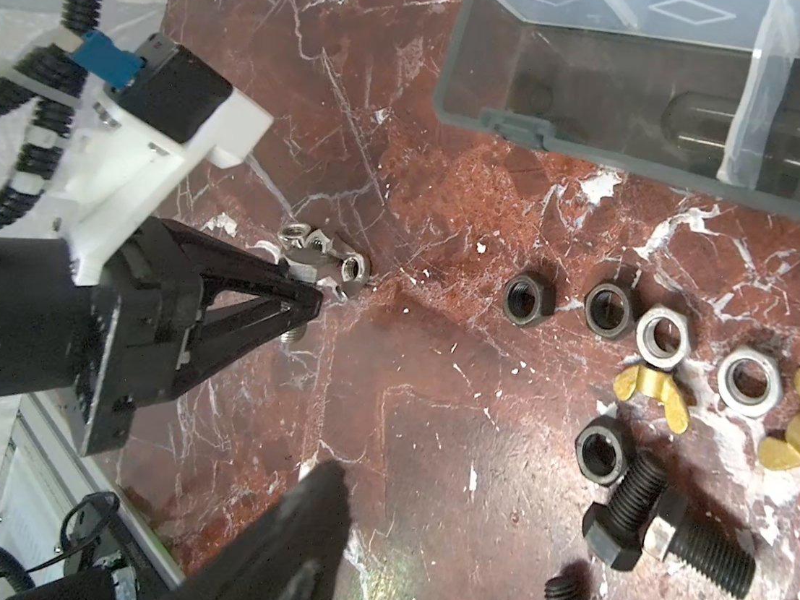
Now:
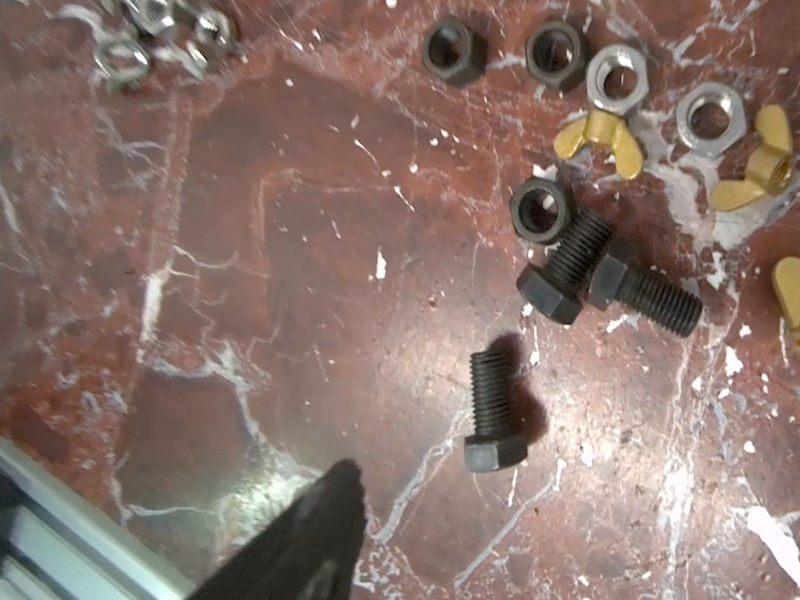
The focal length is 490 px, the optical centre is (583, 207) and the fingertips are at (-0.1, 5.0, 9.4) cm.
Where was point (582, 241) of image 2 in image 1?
[637, 490]
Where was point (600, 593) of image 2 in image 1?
out of view
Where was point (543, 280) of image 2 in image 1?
[604, 531]
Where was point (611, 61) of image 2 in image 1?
[656, 319]
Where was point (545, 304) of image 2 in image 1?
[606, 554]
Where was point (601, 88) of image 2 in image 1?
[650, 341]
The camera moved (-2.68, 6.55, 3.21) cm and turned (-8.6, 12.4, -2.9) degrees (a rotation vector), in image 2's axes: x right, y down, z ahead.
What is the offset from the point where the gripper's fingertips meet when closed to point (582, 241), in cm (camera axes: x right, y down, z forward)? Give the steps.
Same point in image 1: (637, 490)
Lens distortion: small, but non-square pixels can throw off triangulation
Estimated depth ≈ 18.2 cm
Right of the camera = (x − centre x) × depth ÷ focal length = (582 − 583) × 18.2 ÷ 490 = 0.0 cm
Down from the camera = (y − centre y) × depth ÷ focal length = (241 − 207) × 18.2 ÷ 490 = 1.3 cm
From the fingertips = (right, down, depth) − fingertips = (0.0, 1.3, 18.2) − (-0.1, 5.0, 9.4) = (0.1, -3.7, 8.8) cm
Between the fingers? no
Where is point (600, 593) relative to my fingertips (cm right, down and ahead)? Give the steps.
Same point in image 1: out of view, so can't triangulate
Estimated depth ≈ 19.4 cm
Right of the camera ≈ 0.7 cm
Down from the camera ≈ 14.3 cm
From the fingertips = (right, down, depth) − fingertips = (0.7, 14.3, 19.4) − (-0.1, 5.0, 9.4) = (0.8, 9.3, 10.0) cm
Between the fingers? no
